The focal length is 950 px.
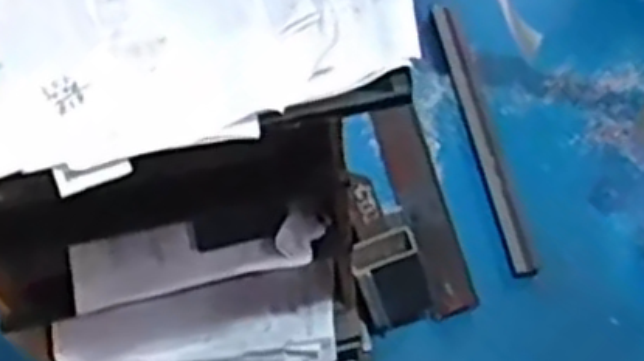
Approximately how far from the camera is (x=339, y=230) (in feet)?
4.263

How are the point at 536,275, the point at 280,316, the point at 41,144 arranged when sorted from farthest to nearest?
the point at 536,275, the point at 280,316, the point at 41,144

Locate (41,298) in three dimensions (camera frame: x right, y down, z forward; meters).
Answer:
(-0.351, 0.148, 1.244)

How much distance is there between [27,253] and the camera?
3.884ft

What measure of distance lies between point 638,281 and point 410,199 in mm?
438

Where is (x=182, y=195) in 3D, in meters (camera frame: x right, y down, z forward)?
(-0.177, 0.019, 1.246)

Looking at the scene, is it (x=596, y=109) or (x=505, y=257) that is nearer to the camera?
(x=505, y=257)

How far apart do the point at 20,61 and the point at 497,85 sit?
1.117 metres

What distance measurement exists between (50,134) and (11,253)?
320 mm

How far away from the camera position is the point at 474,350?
1.601m

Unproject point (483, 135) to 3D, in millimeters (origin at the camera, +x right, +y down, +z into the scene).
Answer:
(310, -86, 1808)

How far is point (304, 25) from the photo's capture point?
944mm

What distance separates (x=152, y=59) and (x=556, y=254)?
993 mm

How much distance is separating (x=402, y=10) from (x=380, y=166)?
34.28 inches

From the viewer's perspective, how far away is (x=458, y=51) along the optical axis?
1.920 m

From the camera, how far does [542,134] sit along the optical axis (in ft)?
6.005

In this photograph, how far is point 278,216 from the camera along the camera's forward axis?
1.290m

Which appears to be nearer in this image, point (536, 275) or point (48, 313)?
point (48, 313)

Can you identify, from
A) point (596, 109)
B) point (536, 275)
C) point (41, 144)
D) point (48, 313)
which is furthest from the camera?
point (596, 109)

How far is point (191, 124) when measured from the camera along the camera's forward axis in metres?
0.891

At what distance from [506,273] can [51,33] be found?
3.215 feet

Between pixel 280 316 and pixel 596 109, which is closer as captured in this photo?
pixel 280 316

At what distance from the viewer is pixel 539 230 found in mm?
1720
